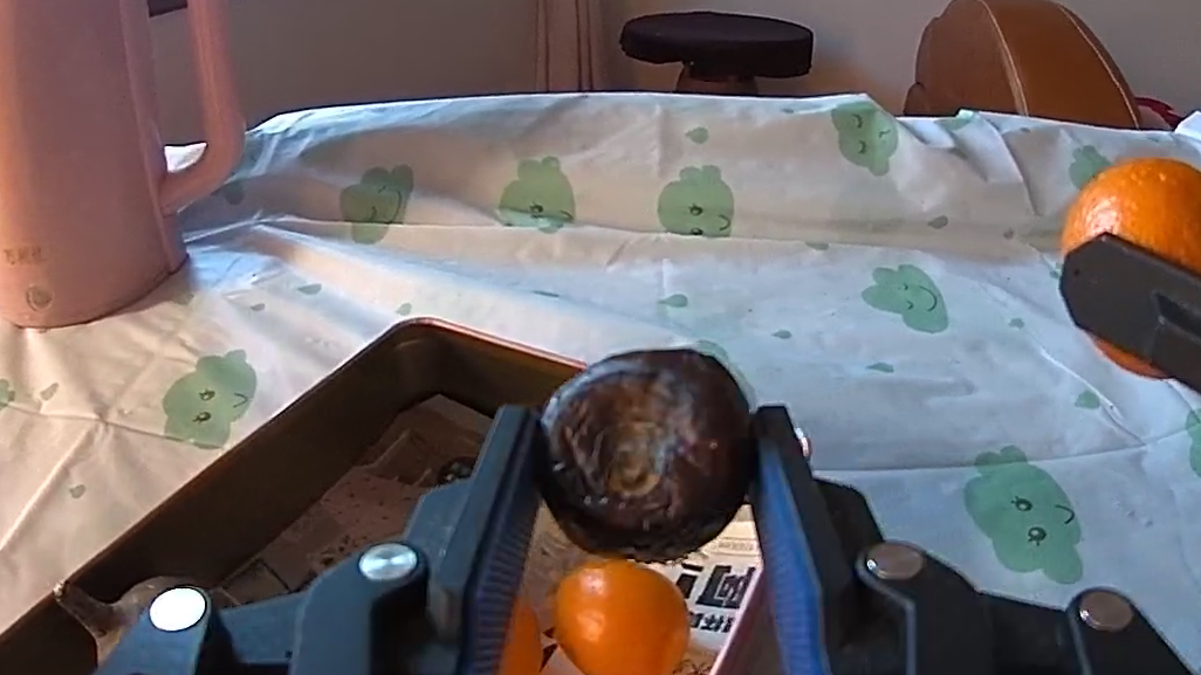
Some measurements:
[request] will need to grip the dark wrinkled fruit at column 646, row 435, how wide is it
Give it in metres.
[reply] 0.032
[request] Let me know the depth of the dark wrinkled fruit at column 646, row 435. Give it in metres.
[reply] 0.108
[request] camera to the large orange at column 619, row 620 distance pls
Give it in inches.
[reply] 6.2
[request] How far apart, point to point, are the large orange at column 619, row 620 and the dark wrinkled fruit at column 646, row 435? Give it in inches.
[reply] 3.2
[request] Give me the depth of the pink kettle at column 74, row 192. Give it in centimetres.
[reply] 29.2
